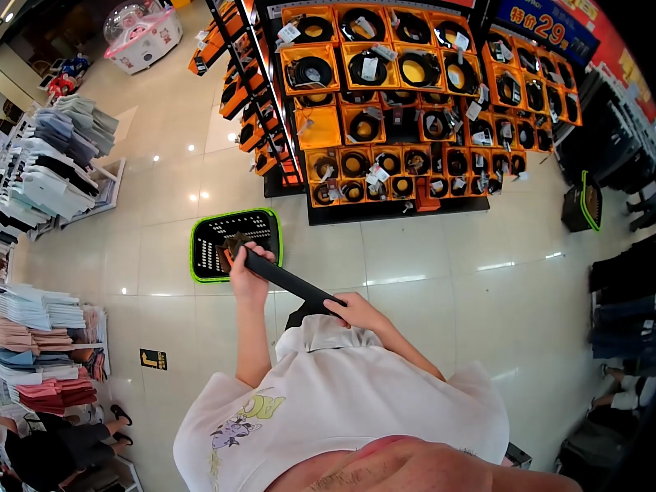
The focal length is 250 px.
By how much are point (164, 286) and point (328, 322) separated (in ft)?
5.426

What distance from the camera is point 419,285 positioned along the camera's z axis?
61.20 inches

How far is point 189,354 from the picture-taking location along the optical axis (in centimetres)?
155.2

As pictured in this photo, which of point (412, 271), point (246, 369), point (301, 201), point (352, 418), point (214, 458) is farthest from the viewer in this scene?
point (301, 201)

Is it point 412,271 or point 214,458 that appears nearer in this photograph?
point 214,458

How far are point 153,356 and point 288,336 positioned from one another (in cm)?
162.2

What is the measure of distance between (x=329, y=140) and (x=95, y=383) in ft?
8.429

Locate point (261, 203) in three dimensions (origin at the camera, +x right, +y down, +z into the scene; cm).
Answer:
(-47.0, -31.0, 175.5)

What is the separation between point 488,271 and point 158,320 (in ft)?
8.322

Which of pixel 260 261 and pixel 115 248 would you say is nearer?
pixel 260 261

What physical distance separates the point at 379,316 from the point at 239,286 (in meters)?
0.282

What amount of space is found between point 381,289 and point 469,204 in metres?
0.949

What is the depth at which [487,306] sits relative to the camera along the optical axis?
1.579 meters

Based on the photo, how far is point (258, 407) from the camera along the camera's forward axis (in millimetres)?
259

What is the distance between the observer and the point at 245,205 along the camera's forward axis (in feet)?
5.721

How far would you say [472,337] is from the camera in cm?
152.9

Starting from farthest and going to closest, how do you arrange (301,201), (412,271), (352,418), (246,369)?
(301,201)
(412,271)
(246,369)
(352,418)

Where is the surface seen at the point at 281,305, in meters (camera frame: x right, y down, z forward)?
(-0.309, 0.402, 1.645)

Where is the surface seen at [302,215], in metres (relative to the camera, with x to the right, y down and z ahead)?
(-0.173, -0.208, 1.726)

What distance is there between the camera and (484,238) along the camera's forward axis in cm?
162.8

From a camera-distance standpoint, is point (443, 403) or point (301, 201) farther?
point (301, 201)

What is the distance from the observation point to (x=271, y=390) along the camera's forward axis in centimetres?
29.7

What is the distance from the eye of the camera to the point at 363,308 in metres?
0.498
